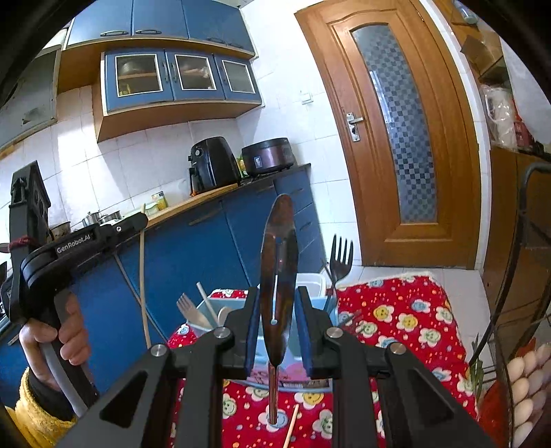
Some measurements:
Q1. Depth order question: does the spot at (280, 119) come after the wooden fork at pixel (189, 310) going away from the camera?
A1. Yes

Q2. What's the distance to the caddy at pixel (314, 317) from the camera position? (in centimeters) Tell me briefly.
A2. It's roughly 9.1 centimeters from the lens.

Q3. Is the red flowered cloth at pixel (399, 320) less than 59 centimeters out from the lens?
A3. Yes

Q4. What depth does the camera see the metal spoon at pixel (278, 275) at? (in centimeters) Tell me briefly.
A4. It's 10.7 centimeters away.

